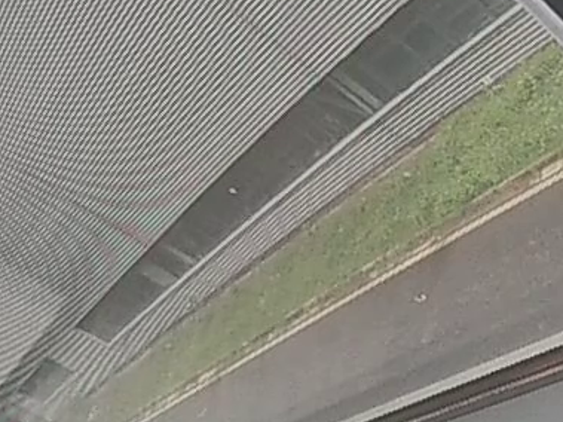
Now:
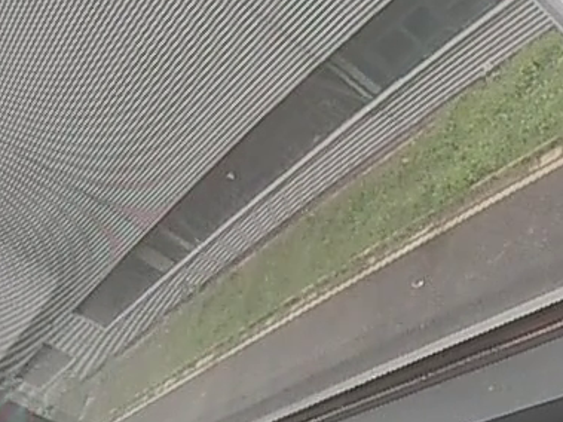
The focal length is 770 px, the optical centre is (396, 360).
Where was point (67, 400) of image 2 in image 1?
[69, 415]
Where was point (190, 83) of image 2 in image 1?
[223, 130]
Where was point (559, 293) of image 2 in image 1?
out of view
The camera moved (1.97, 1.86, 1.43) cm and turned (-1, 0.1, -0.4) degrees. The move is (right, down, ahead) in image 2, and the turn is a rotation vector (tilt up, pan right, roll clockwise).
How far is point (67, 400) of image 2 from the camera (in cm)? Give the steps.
In image 1: (69, 415)
Lens distortion: too large to triangulate
Estimated depth ≈ 96.5 cm
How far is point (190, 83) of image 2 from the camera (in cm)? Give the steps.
In image 1: (223, 130)
Lens distortion: too large to triangulate
Estimated depth ≈ 48.7 cm
